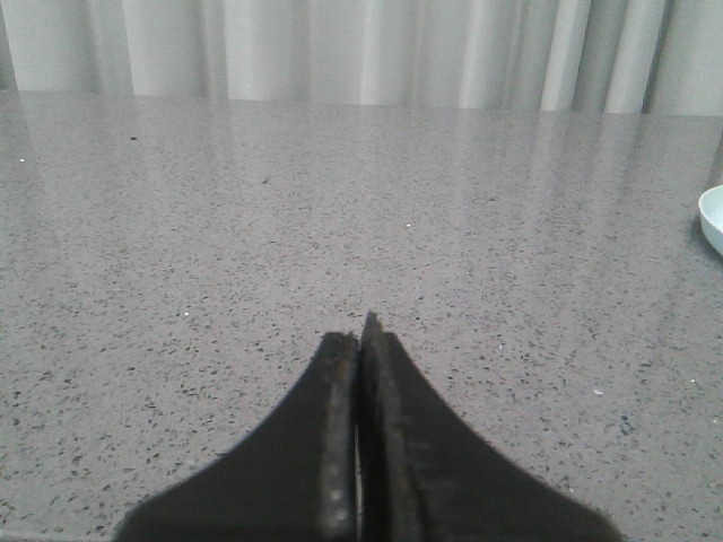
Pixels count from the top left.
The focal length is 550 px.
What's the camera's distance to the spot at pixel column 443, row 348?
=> approx. 254 millimeters
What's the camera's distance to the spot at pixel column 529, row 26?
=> approx. 710 millimeters
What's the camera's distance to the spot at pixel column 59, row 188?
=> approx. 424 millimeters
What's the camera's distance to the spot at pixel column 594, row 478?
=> approx. 191 millimeters
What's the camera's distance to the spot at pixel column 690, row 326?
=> approx. 276 millimeters
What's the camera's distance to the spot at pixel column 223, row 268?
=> approx. 316 millimeters
